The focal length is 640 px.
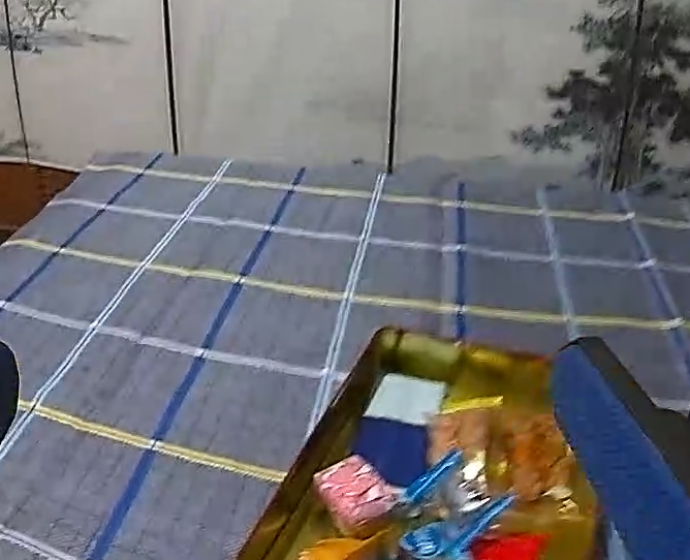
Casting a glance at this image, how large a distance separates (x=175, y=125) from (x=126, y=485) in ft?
3.76

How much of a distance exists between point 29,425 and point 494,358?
34.4cm

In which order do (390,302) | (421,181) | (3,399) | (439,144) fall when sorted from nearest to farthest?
(3,399), (390,302), (421,181), (439,144)

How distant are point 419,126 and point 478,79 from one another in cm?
16.3

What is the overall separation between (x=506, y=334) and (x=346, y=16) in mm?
879

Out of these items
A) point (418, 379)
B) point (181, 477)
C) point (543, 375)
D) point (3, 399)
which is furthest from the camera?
point (418, 379)

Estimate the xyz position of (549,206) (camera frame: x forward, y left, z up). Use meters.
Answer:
(0.757, -0.253, 0.084)

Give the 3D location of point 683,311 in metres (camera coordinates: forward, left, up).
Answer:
(0.570, -0.335, -0.045)

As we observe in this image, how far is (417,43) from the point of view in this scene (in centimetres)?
120.9

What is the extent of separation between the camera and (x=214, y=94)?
4.388 ft

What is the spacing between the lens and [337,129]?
1.34 metres

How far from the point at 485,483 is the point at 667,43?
1.10m

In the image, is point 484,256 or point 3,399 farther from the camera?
point 484,256

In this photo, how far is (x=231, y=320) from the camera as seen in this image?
0.56 m

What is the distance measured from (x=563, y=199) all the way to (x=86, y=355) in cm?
58.9

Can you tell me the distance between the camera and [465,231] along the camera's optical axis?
701 mm

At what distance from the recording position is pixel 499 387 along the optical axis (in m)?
0.47

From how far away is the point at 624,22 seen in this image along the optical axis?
1.10m

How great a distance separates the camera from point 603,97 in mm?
1193

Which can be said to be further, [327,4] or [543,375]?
[327,4]

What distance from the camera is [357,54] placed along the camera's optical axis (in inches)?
48.85

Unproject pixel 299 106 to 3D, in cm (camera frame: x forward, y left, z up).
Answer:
(132.3, 9.7, 36.9)

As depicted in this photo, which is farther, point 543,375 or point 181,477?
point 543,375
